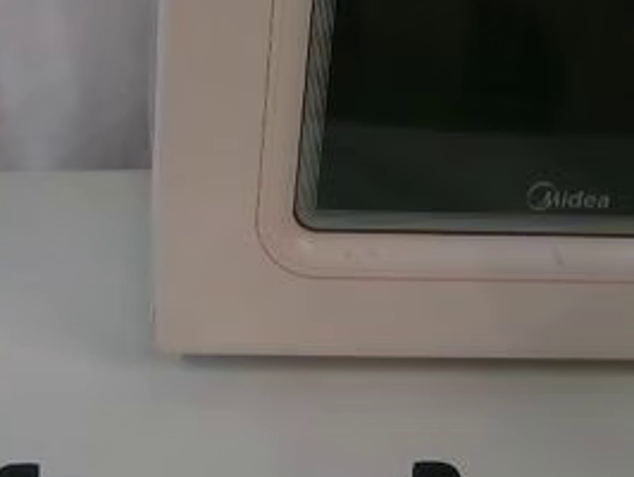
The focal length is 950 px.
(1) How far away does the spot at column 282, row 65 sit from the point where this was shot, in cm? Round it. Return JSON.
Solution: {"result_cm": 35}
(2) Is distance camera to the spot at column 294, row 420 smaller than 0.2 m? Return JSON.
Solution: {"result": false}
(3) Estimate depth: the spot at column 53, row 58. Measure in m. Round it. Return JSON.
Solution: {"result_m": 0.64}
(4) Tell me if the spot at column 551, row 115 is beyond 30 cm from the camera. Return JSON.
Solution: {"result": true}
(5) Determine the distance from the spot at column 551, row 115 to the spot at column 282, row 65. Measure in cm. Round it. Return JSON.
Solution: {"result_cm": 11}
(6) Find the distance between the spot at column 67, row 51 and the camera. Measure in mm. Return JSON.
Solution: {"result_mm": 643}
